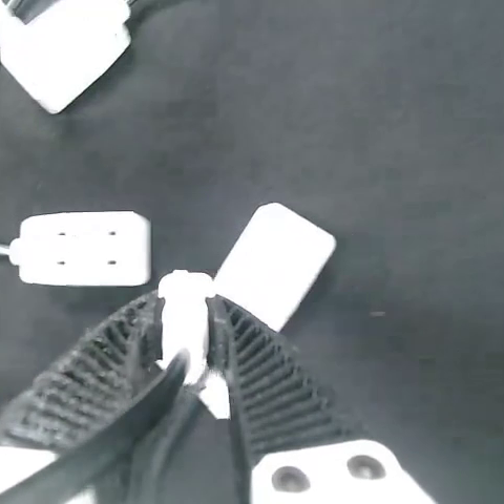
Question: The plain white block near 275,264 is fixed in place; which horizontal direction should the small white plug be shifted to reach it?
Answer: right

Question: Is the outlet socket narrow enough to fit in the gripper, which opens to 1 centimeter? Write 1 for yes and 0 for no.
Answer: 0

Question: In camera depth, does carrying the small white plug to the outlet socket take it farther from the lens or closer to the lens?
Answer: farther

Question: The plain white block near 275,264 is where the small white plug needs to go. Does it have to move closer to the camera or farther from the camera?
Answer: farther

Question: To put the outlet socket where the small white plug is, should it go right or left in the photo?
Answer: right

